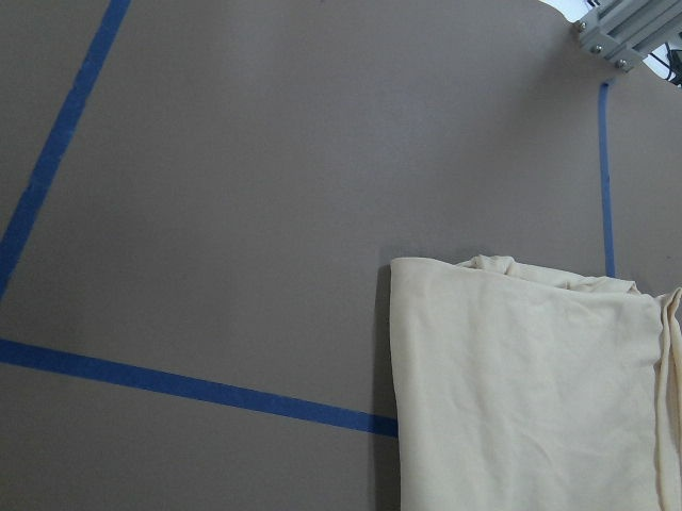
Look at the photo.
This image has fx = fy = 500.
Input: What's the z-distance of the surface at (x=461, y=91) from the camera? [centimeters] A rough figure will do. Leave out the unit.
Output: 39
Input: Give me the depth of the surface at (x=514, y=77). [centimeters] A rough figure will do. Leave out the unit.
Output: 42
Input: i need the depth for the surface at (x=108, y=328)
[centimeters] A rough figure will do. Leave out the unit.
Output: 24
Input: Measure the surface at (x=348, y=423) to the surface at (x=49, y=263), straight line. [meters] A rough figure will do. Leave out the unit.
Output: 0.17
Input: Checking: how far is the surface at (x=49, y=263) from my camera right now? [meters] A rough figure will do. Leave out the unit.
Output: 0.24
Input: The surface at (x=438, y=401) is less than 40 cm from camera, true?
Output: Yes.
